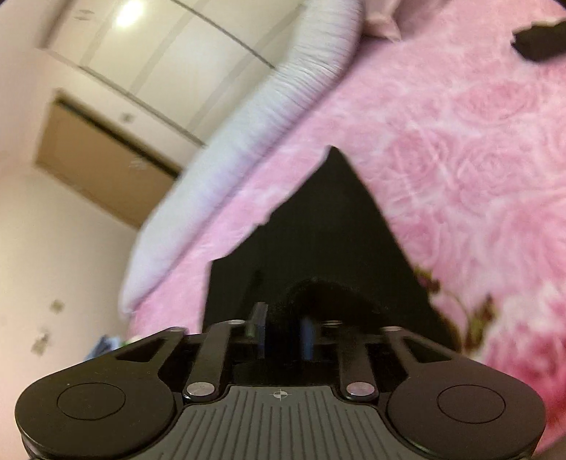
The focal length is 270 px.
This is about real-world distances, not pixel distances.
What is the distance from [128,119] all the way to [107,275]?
128.9 centimetres

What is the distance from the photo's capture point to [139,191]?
2111 mm

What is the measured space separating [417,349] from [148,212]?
2.543 meters

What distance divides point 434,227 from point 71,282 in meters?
2.238

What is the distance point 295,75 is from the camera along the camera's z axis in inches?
21.94

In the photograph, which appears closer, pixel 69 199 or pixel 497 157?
pixel 497 157

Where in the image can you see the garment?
(328, 230)

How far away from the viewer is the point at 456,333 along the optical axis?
6.04 inches

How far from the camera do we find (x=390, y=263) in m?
0.214

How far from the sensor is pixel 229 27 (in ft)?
5.101

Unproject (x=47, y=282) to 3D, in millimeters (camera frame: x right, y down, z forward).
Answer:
(-1723, 352, 1395)

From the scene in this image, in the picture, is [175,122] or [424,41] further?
[175,122]

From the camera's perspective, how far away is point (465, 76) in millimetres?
274

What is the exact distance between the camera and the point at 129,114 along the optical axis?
1785 mm

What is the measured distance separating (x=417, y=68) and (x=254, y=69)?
176.6 centimetres

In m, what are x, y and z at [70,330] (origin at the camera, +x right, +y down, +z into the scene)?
(-1.490, 0.677, 1.360)

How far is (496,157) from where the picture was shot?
189mm

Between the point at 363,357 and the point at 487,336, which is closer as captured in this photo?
the point at 363,357
